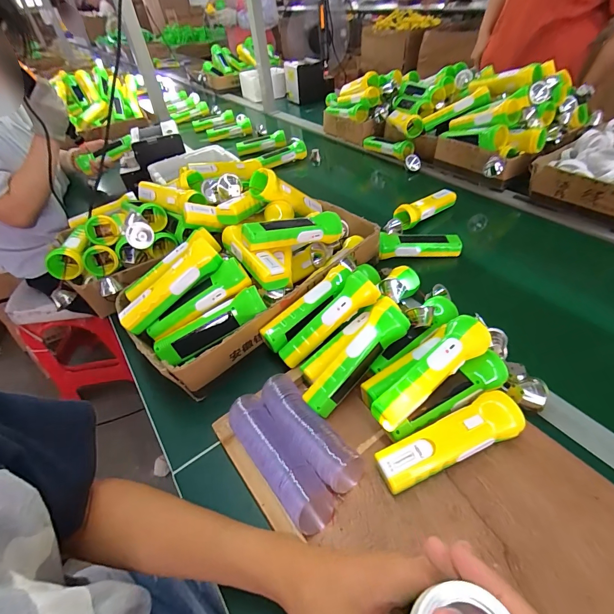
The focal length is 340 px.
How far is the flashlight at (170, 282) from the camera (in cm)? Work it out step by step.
Endpoints: (120, 323), (217, 242)
Actual size ≈ 18.2 cm
Size in pixels = √((217 - 120)² + (323 - 242)²) = 126 px
Distance from the camera = focal length × actual size / size in pixels = 340 × 18.2 / 126 = 49.1 cm
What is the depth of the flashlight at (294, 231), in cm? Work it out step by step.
Endpoints: (244, 240), (345, 225)
Actual size ≈ 16.4 cm
Size in pixels = √((345 - 244)² + (240 - 225)²) = 102 px
Distance from the camera = focal length × actual size / size in pixels = 340 × 16.4 / 102 = 54.7 cm
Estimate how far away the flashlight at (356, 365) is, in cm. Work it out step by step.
Endpoints: (399, 309), (309, 405)
Actual size ≈ 16.9 cm
Size in pixels = √((399 - 309)² + (405 - 309)²) = 132 px
Distance from the camera = focal length × actual size / size in pixels = 340 × 16.9 / 132 = 43.5 cm
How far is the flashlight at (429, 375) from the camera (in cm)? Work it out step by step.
Endpoints: (374, 417), (484, 322)
Actual size ≈ 16.6 cm
Size in pixels = √((484 - 374)² + (417 - 322)²) = 145 px
Distance from the camera = focal length × actual size / size in pixels = 340 × 16.6 / 145 = 38.9 cm
